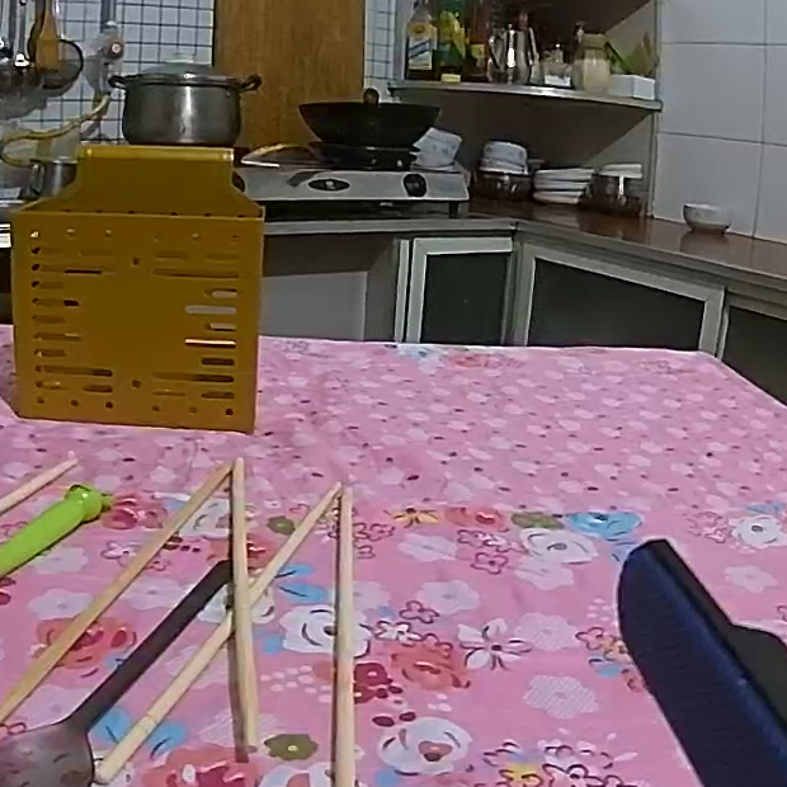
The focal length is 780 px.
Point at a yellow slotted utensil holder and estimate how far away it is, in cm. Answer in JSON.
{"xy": [138, 307], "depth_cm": 45.6}
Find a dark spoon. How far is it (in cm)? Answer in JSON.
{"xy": [41, 766], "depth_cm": 20.0}
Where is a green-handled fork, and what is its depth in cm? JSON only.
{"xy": [32, 532], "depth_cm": 32.4}
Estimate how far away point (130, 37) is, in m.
1.760
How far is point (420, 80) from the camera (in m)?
2.055
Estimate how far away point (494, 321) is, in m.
1.705
